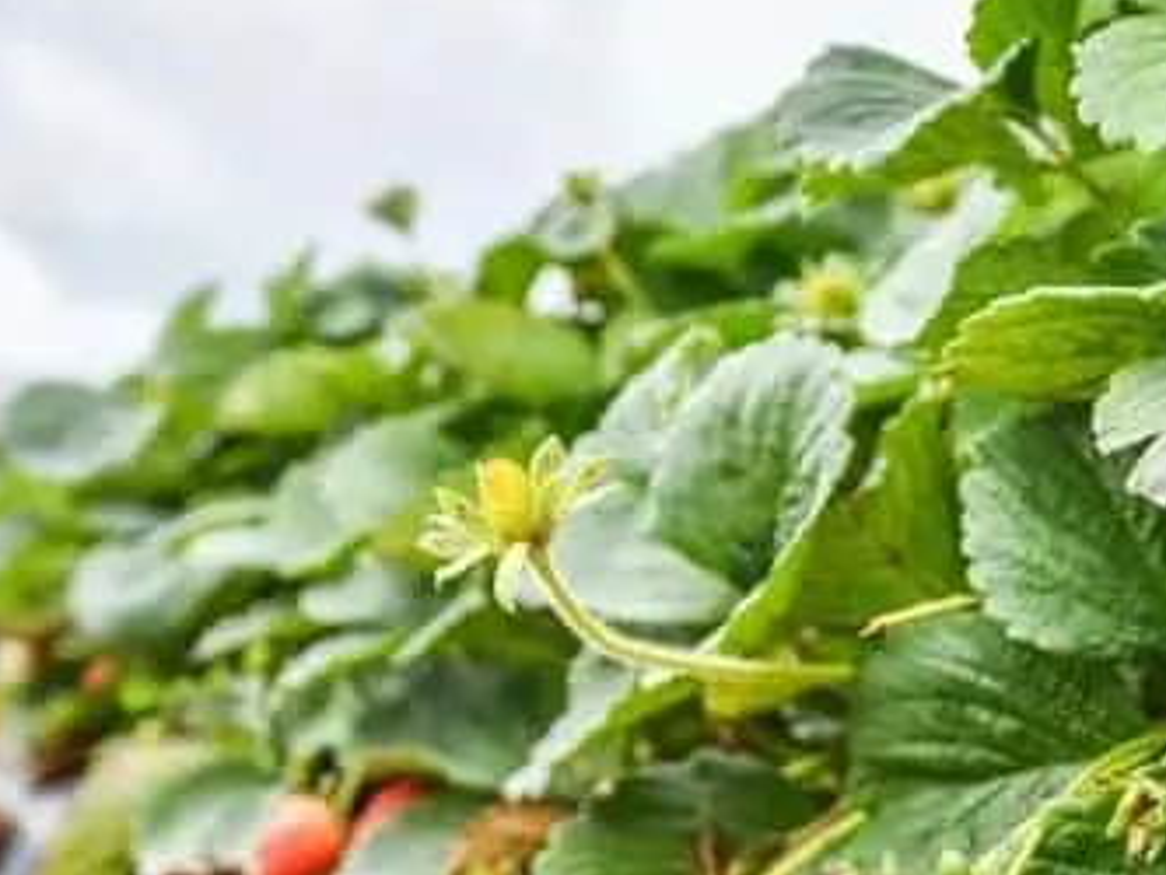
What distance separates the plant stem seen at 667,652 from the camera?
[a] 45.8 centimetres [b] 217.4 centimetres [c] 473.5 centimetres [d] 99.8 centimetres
[a] 45.8 centimetres
